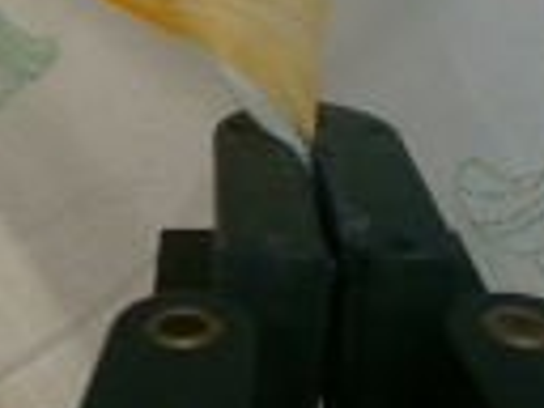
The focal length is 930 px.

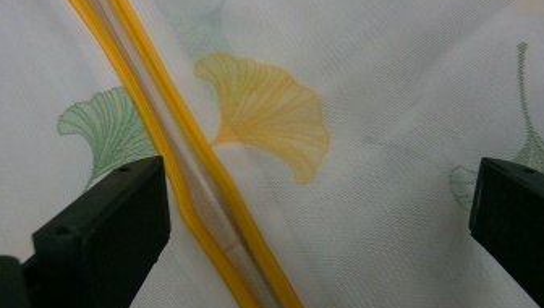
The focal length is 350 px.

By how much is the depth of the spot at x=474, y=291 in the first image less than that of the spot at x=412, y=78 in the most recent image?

3.7 centimetres

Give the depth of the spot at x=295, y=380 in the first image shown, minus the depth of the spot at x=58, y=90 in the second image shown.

-5.3 centimetres

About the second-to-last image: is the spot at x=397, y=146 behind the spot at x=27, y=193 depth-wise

no

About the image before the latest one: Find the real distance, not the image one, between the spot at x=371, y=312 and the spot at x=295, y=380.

0.9 centimetres

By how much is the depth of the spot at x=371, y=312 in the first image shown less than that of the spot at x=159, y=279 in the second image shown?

4.3 centimetres

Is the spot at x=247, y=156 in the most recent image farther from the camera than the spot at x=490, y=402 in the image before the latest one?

yes

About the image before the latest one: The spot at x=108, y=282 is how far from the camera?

13.5 centimetres

